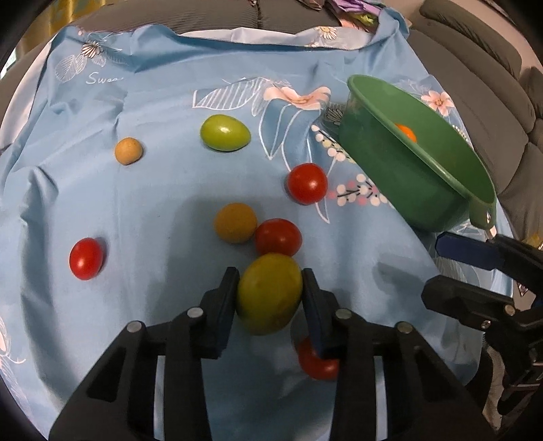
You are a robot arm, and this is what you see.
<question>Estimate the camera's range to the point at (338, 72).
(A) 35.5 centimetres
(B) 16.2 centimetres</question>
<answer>A</answer>
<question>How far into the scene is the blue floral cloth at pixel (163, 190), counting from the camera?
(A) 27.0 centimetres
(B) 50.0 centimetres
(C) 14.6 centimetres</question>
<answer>C</answer>
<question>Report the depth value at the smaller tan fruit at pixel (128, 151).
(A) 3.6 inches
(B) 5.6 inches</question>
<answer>B</answer>
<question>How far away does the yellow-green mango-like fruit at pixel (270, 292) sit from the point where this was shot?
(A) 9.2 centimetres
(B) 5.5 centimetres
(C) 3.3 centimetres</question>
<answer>A</answer>
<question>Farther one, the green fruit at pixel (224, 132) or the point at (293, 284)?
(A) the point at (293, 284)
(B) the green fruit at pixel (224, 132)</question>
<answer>B</answer>
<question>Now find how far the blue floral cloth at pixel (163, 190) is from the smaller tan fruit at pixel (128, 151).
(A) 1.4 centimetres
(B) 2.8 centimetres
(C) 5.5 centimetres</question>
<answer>C</answer>
